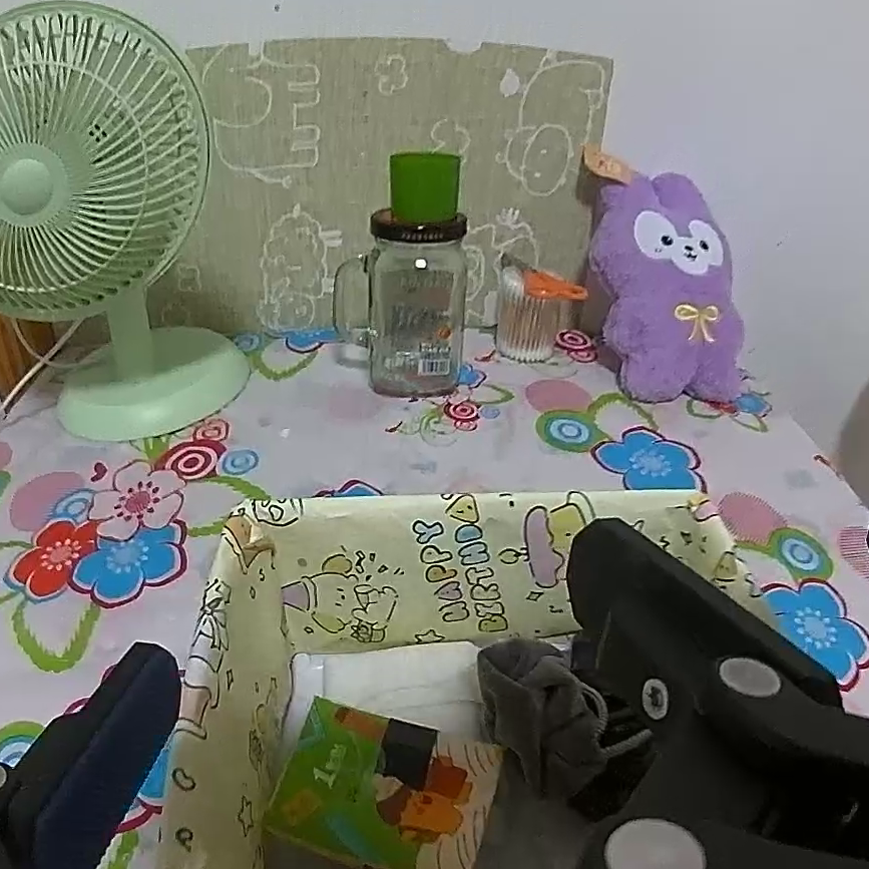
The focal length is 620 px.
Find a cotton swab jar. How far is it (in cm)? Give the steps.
Position in the image: (527, 315)
Edges: (497, 303), (568, 329)
Apparent size = √((568 − 497)² + (329 − 303)²) = 76 px
True size ≈ 6.9 cm
Depth = focal length × true size / apparent size = 620 × 6.9 / 76 = 56.3 cm
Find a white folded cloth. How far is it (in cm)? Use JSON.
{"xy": [397, 671], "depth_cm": 24.6}
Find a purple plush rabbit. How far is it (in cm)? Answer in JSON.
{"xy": [678, 285], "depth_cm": 47.7}
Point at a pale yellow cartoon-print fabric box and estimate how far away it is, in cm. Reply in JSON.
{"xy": [427, 575], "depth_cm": 24.9}
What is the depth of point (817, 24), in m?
0.421
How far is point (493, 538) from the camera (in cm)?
24.4
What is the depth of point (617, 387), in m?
0.523
